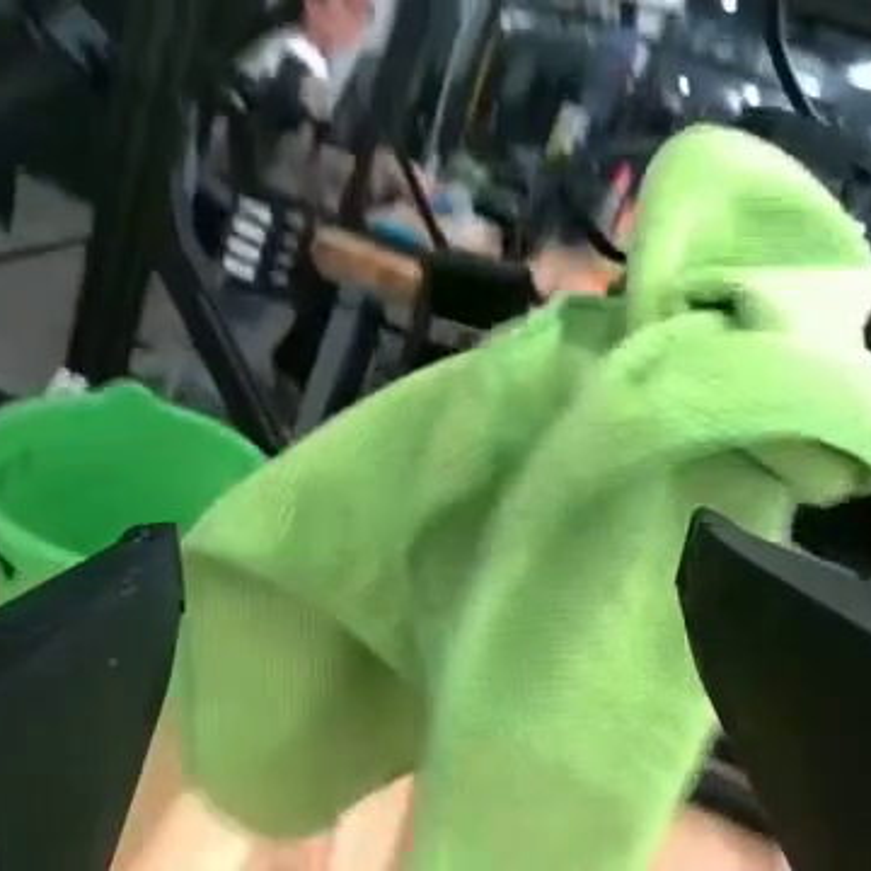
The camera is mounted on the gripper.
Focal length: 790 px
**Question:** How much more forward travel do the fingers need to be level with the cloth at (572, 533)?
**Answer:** 36 mm.

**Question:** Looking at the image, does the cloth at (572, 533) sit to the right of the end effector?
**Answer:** Yes.

